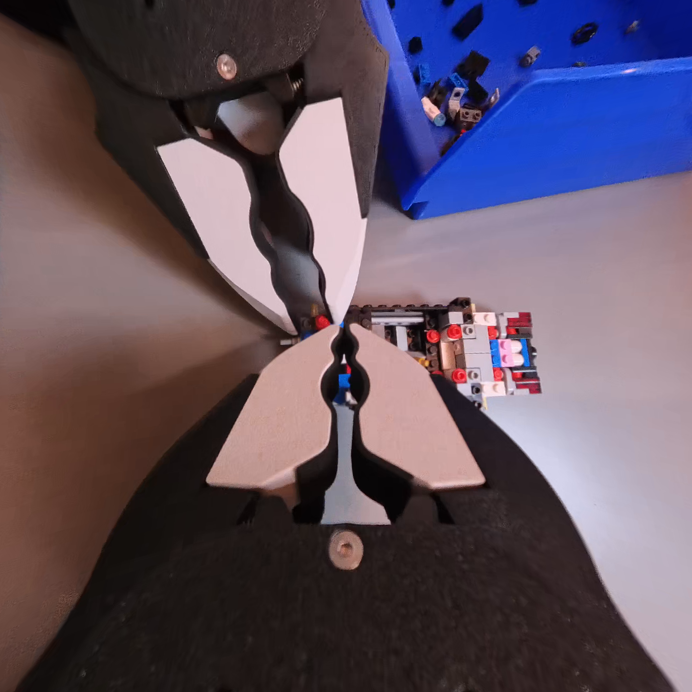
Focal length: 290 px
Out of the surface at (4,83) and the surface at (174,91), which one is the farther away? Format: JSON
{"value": "surface at (4,83)"}
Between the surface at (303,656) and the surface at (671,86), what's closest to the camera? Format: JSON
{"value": "surface at (303,656)"}
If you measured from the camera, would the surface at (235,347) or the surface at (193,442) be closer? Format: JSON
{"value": "surface at (193,442)"}
